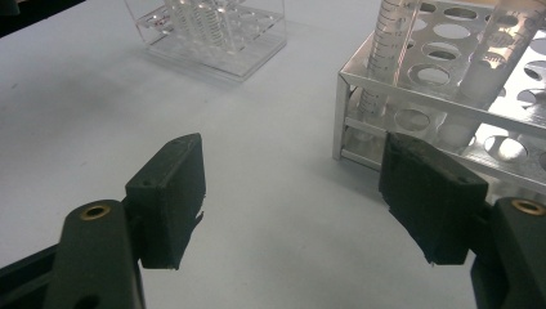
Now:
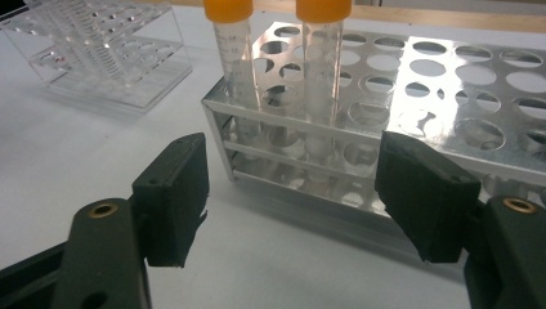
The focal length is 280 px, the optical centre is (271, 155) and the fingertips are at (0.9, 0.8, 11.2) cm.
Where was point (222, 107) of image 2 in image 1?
[361, 81]
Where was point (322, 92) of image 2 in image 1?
[493, 75]
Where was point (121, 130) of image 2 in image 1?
[219, 97]
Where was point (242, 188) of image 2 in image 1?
[348, 168]
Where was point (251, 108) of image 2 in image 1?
[394, 85]
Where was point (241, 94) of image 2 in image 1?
[386, 69]
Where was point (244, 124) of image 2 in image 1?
[373, 101]
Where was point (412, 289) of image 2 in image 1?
out of view
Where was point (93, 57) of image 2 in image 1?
[201, 21]
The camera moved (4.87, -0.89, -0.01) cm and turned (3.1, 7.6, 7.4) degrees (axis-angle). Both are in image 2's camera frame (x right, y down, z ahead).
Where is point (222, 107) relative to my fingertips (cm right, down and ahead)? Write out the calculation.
Same point in image 1: (361, 81)
Lens distortion: small
Without the rotation = (361, 81) rotated by (-3.1, -7.6, -7.4) degrees = (312, 91)
Shift in x = 312 - 222 = 90 px
Pixels from centre = 312 - 271 = 41 px
Depth = (focal length * move right - pixels from centre * move ahead) / shift = (280 * 4.87 - 41 * (-0.01)) / 90 = (1363.6 - (-0.41)) / 90 = 1364.01 / 90 = 15.2 cm
Right of the camera = (x - centre x) * depth / focal length = (222 - 271) * 15.2 / 280 = -2.7 cm
Down from the camera = (y - centre y) * depth / focal length = (107 - 155) * 15.2 / 280 = -2.6 cm
Offset = (right, down, depth) - fingertips = (-2.7, -2.6, 15.2) - (0.9, 0.8, 11.2) = (-3.6, -3.4, 4.0) cm
Between the fingers? no
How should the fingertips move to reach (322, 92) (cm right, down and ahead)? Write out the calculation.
Same point in image 1: (493, 75)
Lens distortion: small
Without the rotation = (493, 75) rotated by (-3.1, -7.6, -7.4) degrees = (426, 74)
Shift in x = 426 - 322 = 104 px
Pixels from centre = 426 - 271 = 155 px
Depth = (focal length * move right - pixels from centre * move ahead) / shift = (280 * 4.87 - 155 * (-0.01)) / 104 = (1363.6 - (-1.55)) / 104 = 1365.15 / 104 = 13.1 cm
Right of the camera = (x - centre x) * depth / focal length = (322 - 271) * 13.1 / 280 = 2.4 cm
Down from the camera = (y - centre y) * depth / focal length = (92 - 155) * 13.1 / 280 = -2.9 cm
Offset = (right, down, depth) - fingertips = (2.4, -2.9, 13.1) - (0.9, 0.8, 11.2) = (1.5, -3.7, 1.9) cm
Between the fingers? no
